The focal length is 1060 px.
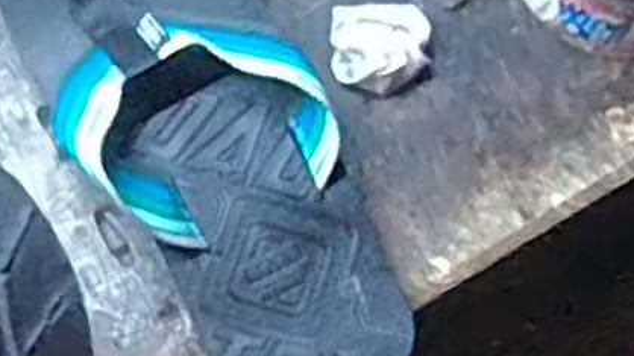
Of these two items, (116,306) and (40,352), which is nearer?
(40,352)

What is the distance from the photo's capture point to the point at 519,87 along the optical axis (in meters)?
0.52

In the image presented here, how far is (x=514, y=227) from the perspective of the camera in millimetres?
499

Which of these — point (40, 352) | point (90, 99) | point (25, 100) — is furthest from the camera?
point (25, 100)

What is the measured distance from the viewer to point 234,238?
1.490ft

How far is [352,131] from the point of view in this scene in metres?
0.51

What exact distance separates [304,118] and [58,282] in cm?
17.6

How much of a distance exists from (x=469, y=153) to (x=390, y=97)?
4.6 cm

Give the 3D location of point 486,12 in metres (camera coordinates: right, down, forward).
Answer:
(0.084, -0.083, 0.538)

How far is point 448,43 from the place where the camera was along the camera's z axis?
0.53 meters

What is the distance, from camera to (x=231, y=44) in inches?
17.88

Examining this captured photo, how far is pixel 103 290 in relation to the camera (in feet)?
1.54

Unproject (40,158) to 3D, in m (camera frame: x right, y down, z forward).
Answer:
(-0.129, -0.009, 0.483)

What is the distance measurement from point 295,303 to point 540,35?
192 millimetres

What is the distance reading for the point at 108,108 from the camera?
0.43m

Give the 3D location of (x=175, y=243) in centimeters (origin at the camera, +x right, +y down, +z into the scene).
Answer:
(-6.0, 2.8, 44.5)

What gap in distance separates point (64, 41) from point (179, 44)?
71mm

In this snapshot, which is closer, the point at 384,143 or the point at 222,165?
the point at 222,165

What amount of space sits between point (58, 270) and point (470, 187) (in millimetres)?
240

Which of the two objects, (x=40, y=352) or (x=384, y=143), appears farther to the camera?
(x=384, y=143)

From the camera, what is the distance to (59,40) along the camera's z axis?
483mm

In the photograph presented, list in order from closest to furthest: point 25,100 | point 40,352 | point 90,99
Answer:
point 40,352 → point 90,99 → point 25,100

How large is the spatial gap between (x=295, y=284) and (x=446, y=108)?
0.402 ft
